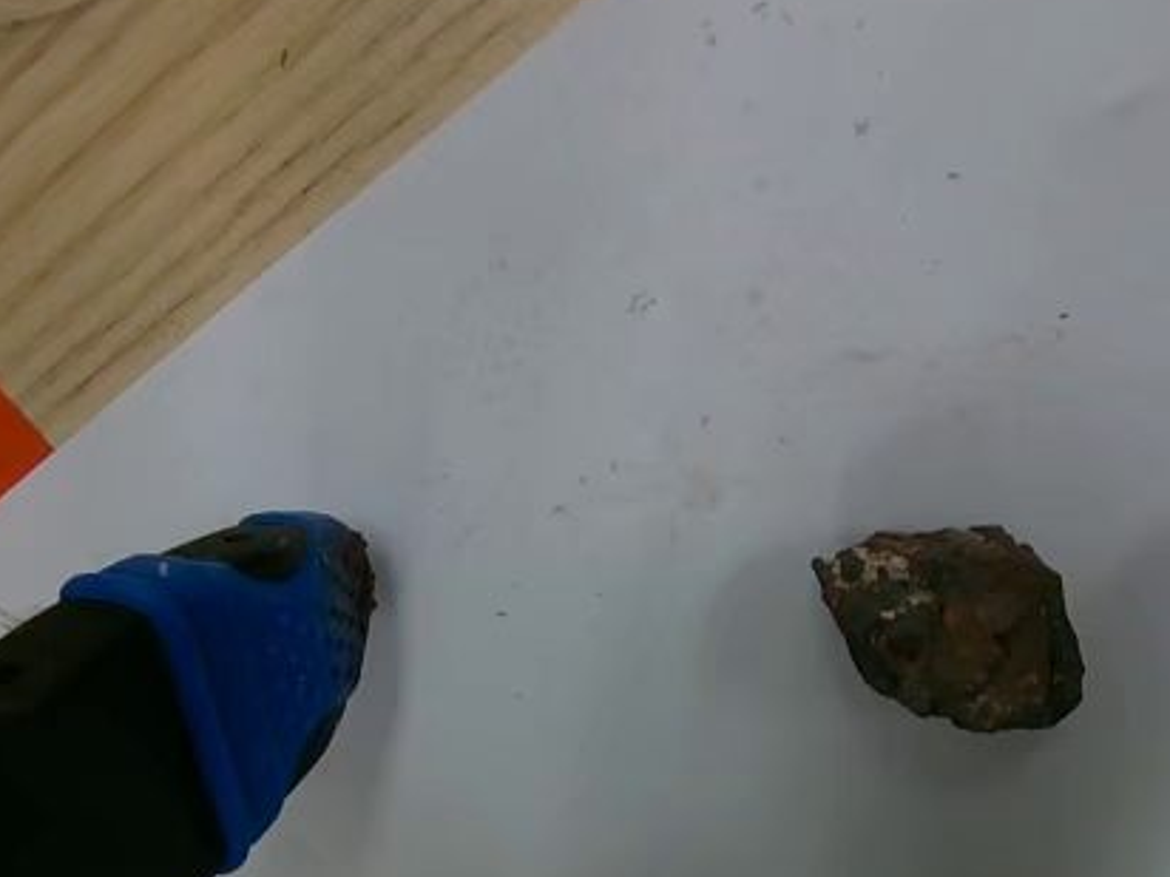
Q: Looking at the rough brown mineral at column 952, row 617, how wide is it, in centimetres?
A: 2.0 centimetres
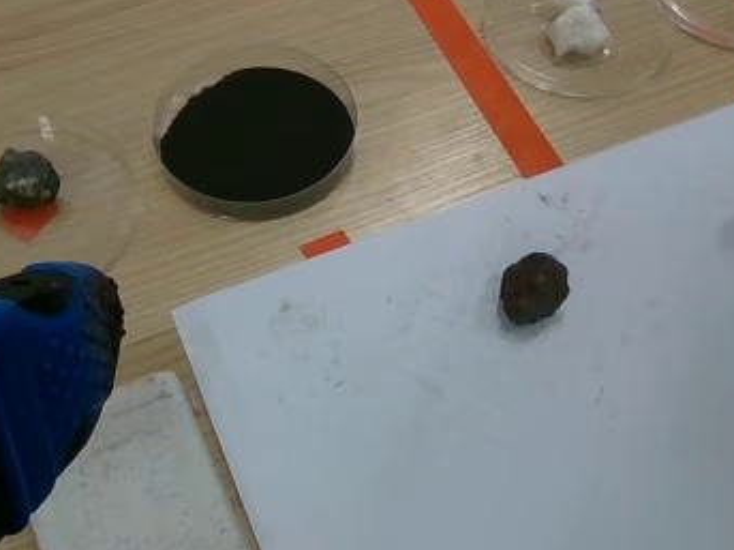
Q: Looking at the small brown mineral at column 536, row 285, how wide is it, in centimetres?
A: 2.5 centimetres
